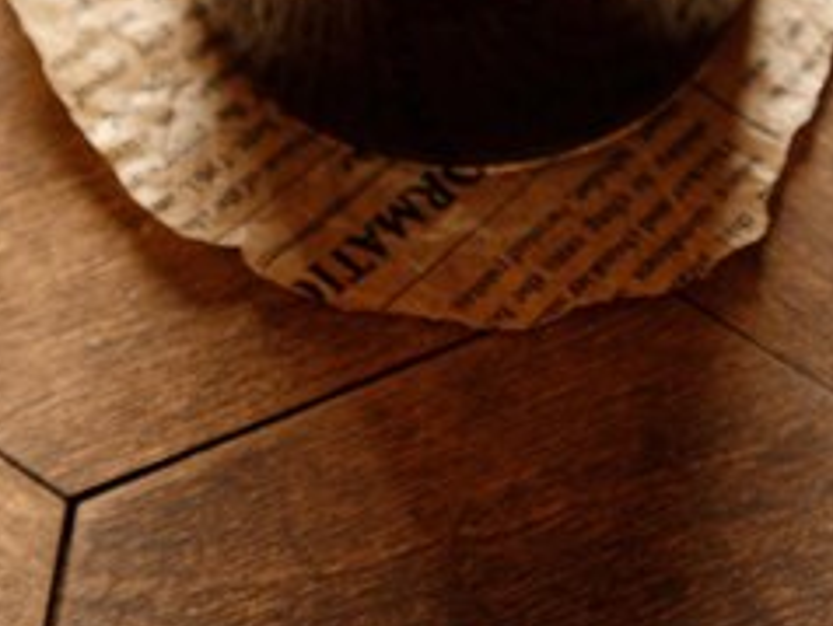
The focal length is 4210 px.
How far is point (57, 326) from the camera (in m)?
0.56
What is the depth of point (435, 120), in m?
0.56
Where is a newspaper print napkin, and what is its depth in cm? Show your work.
Position in the image: (418, 208)
Edge pixels: (26, 26), (831, 61)
Size in pixels = √((831 - 26)² + (61 - 26)²) = 806 px
Real size ≈ 10.9 cm
Distance from the camera = focal length · real size / size in pixels = 4210 · 10.9 / 806 = 56.9 cm
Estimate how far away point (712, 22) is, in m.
0.57
